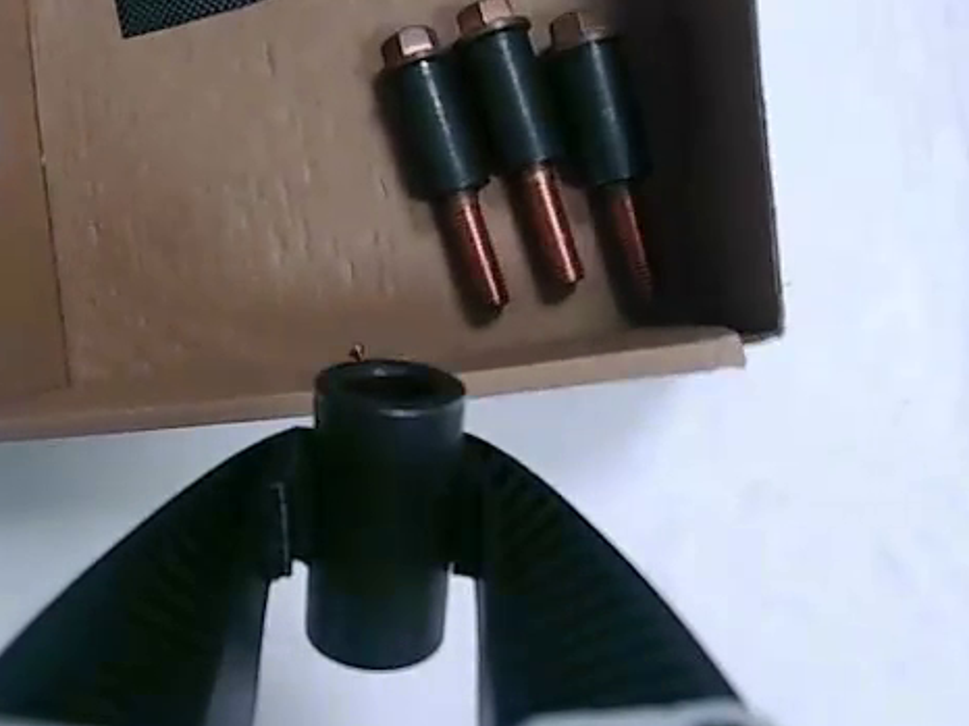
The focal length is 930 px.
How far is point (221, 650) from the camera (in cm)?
9.2
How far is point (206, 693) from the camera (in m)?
0.085
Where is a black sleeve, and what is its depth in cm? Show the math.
Position in the image: (381, 548)
Edge pixels: (365, 667), (389, 360)
Size in pixels = sqrt((389 - 365)**2 + (667 - 360)**2) = 308 px
True size ~ 4.4 cm
Depth = focal length * true size / size in pixels = 930 * 4.4 / 308 = 13.3 cm
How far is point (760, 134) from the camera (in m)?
0.179
